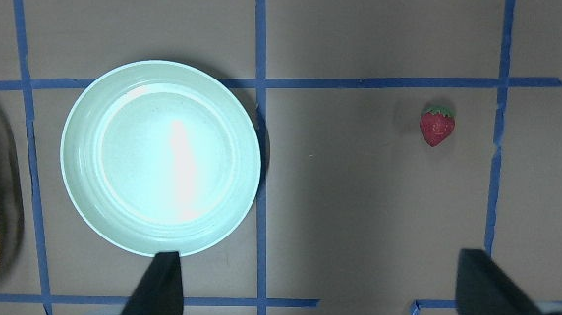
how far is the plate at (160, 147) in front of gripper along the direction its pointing 308 mm
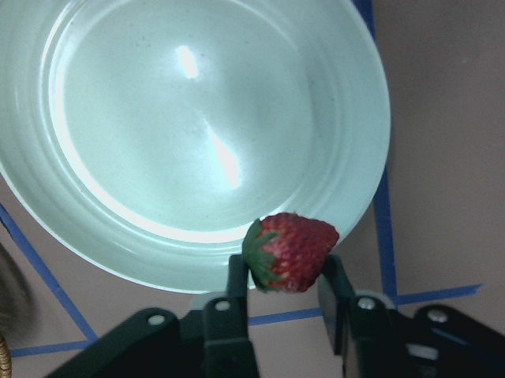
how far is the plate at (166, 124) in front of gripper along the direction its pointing 38 mm
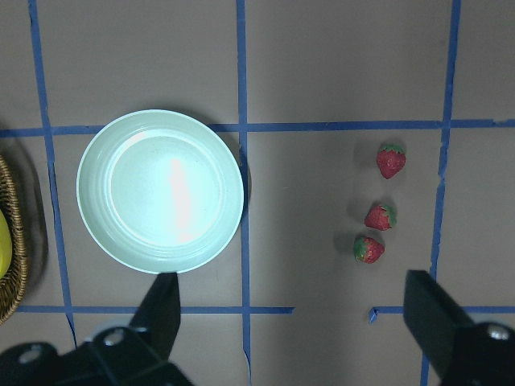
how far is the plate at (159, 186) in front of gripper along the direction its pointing 300 mm
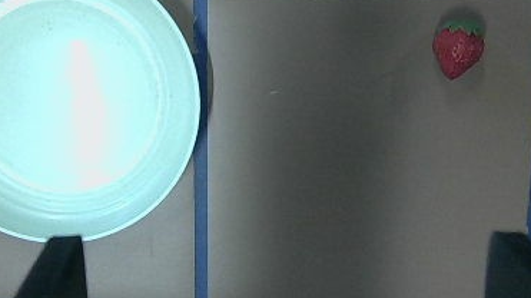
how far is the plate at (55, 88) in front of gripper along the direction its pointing 305 mm
